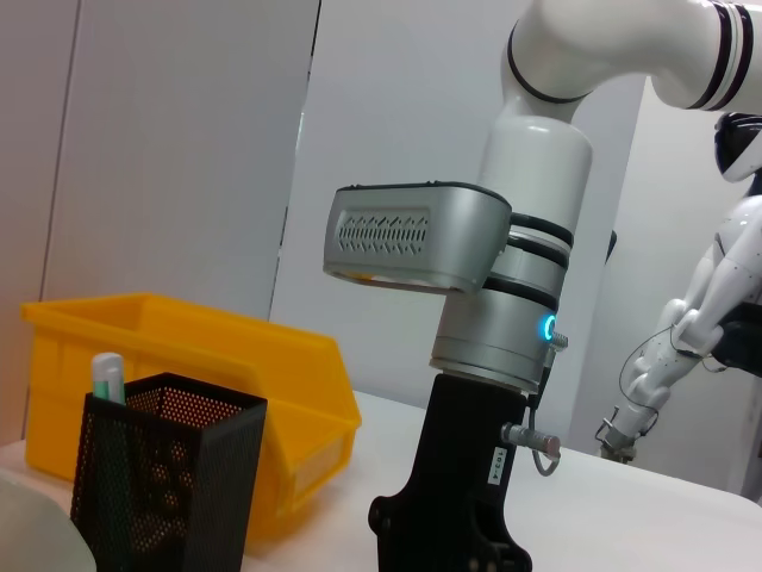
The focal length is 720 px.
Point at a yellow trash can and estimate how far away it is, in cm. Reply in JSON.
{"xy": [239, 371], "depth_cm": 45.1}
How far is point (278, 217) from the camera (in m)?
0.917
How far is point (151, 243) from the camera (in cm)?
68.1
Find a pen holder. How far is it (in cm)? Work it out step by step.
Position in the image: (168, 478)
Edge pixels: (76, 457), (253, 486)
Size in pixels = √((253 − 76)² + (486 − 457)²) = 179 px
True size ≈ 9.7 cm
Depth = focal length × true size ÷ size in pixels = 720 × 9.7 ÷ 179 = 39.0 cm
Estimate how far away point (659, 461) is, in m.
2.453
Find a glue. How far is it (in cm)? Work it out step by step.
Position in the image: (108, 377)
Edge pixels: (108, 353), (108, 399)
Size in pixels = 399 − 353 = 46 px
True size ≈ 2.5 cm
Depth = focal length × true size ÷ size in pixels = 720 × 2.5 ÷ 46 = 39.1 cm
